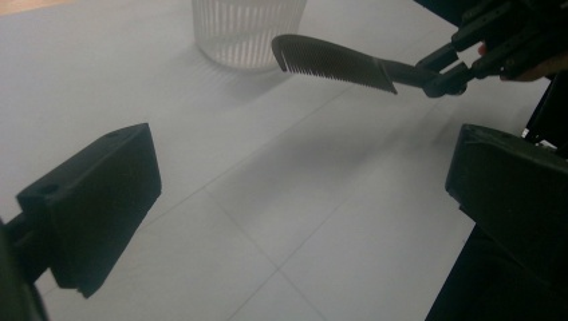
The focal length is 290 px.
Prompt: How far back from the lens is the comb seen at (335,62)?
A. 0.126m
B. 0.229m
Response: B. 0.229m

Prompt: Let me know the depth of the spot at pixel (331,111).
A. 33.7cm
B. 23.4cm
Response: A. 33.7cm

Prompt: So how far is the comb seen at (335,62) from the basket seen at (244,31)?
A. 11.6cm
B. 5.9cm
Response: A. 11.6cm

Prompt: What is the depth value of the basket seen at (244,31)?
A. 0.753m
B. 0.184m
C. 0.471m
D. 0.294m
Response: D. 0.294m

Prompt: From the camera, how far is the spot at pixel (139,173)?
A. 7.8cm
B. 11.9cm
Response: A. 7.8cm

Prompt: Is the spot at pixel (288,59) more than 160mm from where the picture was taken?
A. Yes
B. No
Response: A. Yes

